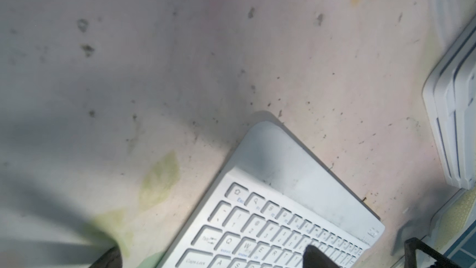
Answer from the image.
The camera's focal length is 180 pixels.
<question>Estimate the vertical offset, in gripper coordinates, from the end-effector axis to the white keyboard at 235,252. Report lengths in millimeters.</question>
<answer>Shift 37 millimeters down.</answer>
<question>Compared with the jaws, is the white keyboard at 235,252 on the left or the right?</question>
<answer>For the white keyboard at 235,252, it's right.</answer>
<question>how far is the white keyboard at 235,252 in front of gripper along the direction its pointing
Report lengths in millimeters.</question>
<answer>That'd be 23 millimeters.</answer>
